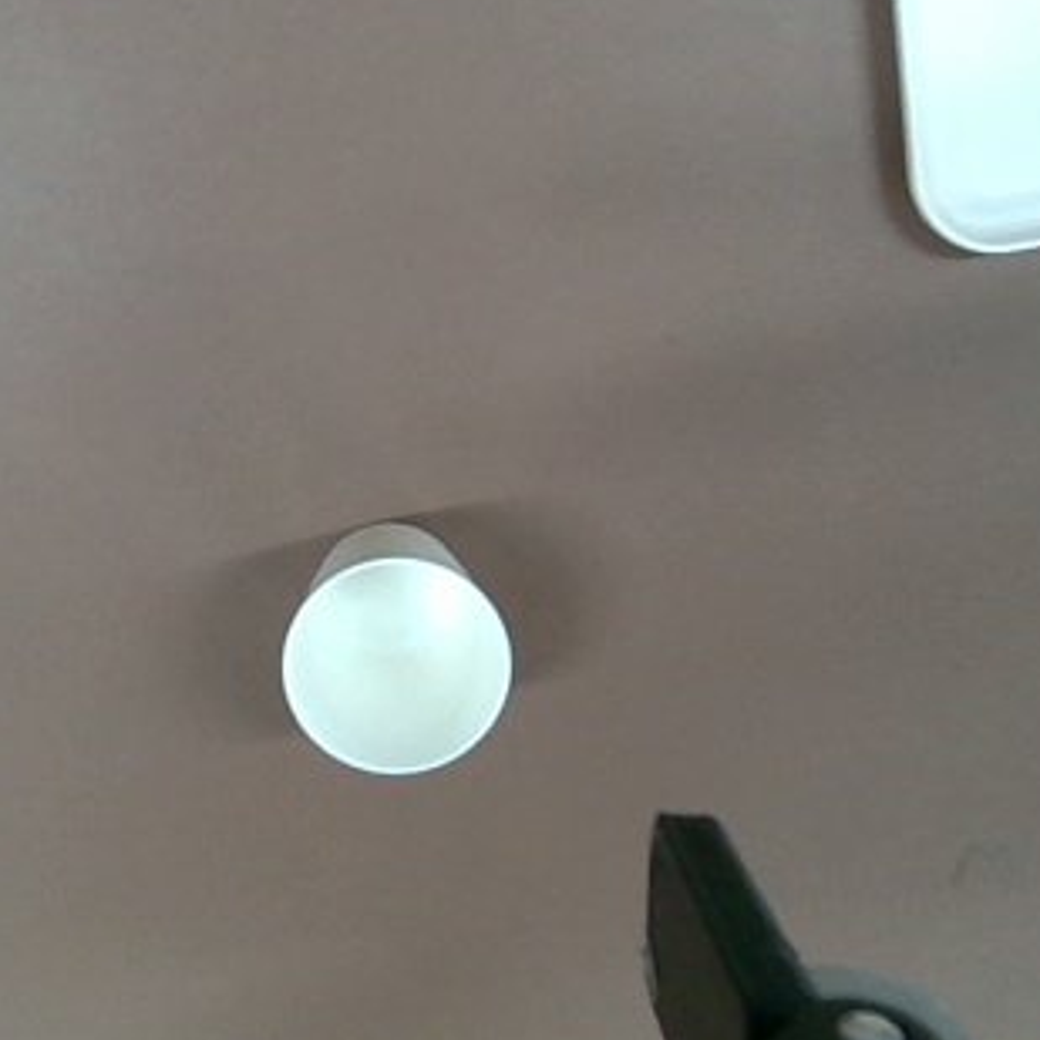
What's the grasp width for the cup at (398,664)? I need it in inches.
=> Approx. 3.0 in
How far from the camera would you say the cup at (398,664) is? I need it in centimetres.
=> Approx. 44.3 cm
